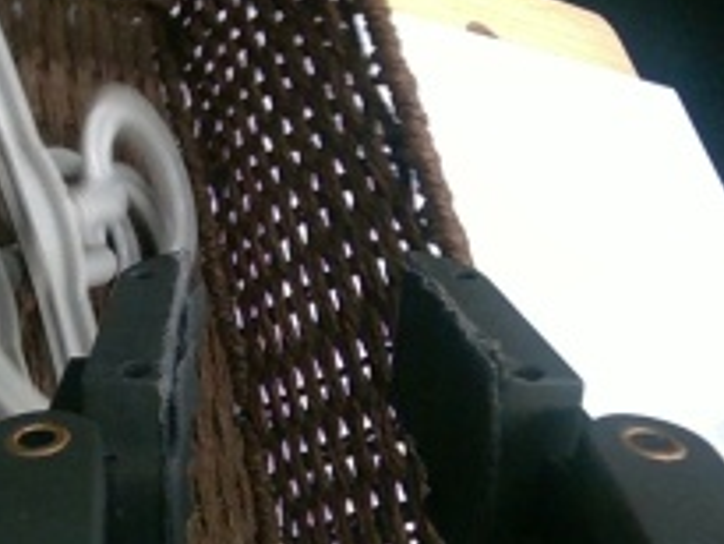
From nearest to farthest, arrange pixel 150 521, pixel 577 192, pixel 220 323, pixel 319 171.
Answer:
pixel 150 521 → pixel 319 171 → pixel 220 323 → pixel 577 192

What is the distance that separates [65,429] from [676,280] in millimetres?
587

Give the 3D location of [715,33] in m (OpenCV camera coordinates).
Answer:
(0.614, -0.423, 1.476)

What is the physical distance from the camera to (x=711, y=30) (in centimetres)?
148.2

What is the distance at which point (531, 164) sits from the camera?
1.740ft

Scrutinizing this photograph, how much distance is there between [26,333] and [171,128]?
118 mm

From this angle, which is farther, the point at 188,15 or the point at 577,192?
the point at 577,192

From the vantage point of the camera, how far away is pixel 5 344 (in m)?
0.210

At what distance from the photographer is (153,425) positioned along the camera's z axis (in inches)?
2.88

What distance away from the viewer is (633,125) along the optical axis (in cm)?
66.5

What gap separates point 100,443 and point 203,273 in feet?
0.771

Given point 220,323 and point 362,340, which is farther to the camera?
point 220,323

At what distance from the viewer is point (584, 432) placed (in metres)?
0.080

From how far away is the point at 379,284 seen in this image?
23.5cm

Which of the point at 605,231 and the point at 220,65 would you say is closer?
the point at 220,65

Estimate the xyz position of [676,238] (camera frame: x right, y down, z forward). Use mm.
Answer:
(234, -25, 629)

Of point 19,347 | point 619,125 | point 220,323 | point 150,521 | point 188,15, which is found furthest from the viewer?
point 619,125

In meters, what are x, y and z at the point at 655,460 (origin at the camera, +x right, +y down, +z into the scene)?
(0.026, 0.017, 0.075)

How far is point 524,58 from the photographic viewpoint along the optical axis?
1.924ft

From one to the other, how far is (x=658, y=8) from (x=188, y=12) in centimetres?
143.0

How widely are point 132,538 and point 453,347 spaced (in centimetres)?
4.2

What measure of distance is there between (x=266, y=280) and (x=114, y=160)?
0.078 m

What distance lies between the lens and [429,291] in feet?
0.326
